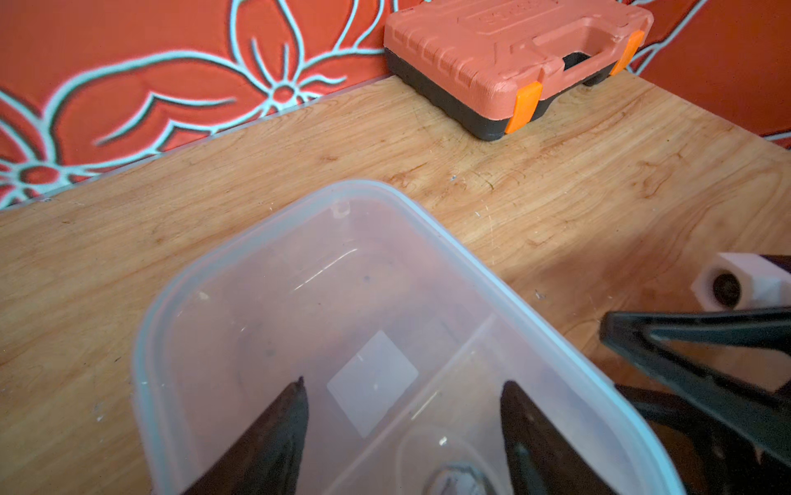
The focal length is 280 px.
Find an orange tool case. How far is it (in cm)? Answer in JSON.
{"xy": [490, 57], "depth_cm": 26.2}
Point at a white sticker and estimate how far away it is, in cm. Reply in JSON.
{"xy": [377, 375], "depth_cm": 16.7}
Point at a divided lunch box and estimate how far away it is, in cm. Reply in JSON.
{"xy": [344, 296], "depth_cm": 19.4}
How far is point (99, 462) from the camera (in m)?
0.14
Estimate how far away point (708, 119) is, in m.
0.31
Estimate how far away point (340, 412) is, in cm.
15.6
